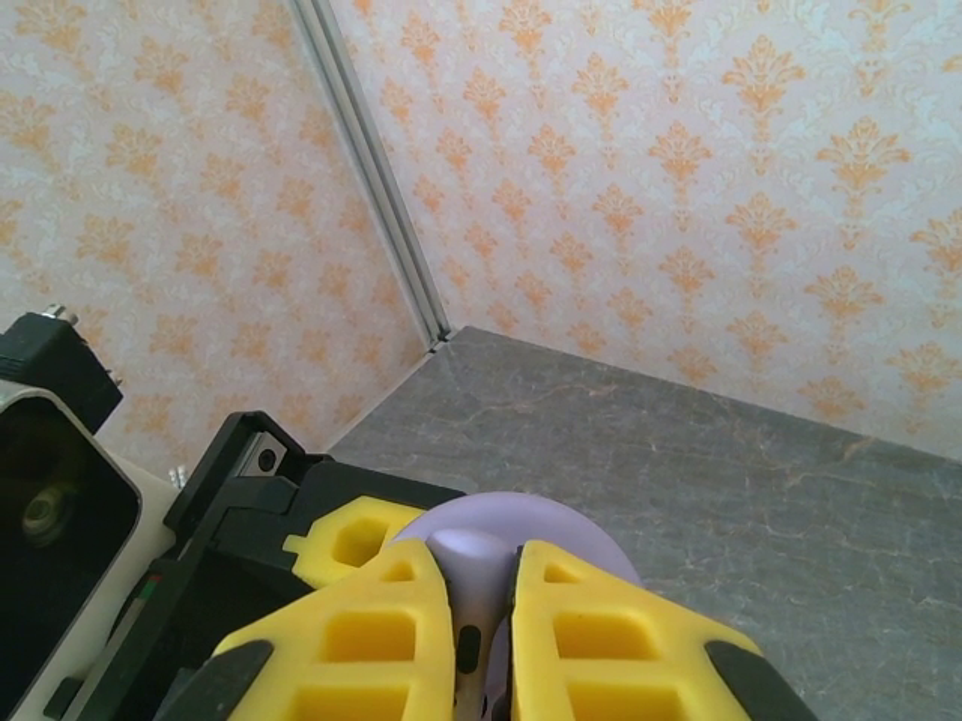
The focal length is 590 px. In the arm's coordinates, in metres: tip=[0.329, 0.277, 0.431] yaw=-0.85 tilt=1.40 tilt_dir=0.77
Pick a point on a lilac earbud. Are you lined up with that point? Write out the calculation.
Lilac earbud: at (484, 561)
Spot straight below the gripper: (489, 576)
Error right in the image ≈ 0.002 m
Error up in the image ≈ -0.003 m
Image right, in the arm's axes = (cos(yaw), sin(yaw)) = (cos(-0.85), sin(-0.85)) = (0.660, -0.751)
Image up, in the arm's axes = (-sin(yaw), cos(yaw)) = (0.751, 0.660)
Move = error right × image right + error up × image up = 0.002 × (0.660, -0.751) + (-0.003) × (0.751, 0.660) = (-0.001, -0.003) m
Goal = tip + move = (0.329, 0.277) + (-0.001, -0.003) = (0.328, 0.274) m
Length of the move = √((-0.001)² + (-0.003)²) = 0.003 m
Lined up (within 0.02 m)? 0.003 < 0.02, so yes
